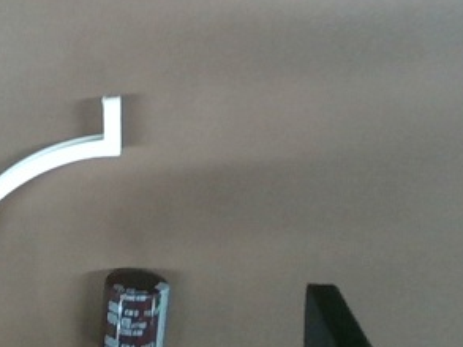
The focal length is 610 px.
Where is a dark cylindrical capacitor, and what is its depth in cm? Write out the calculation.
Pixel: (135, 311)
Edge pixels: (104, 326), (163, 332)
Apparent size = √((163 - 104)² + (332 - 326)²) = 59 px
Real size ≈ 2.7 cm
Depth = focal length × real size / apparent size = 610 × 2.7 / 59 = 27.9 cm
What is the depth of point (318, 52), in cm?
30.0
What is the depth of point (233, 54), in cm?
29.5
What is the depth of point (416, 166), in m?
0.31
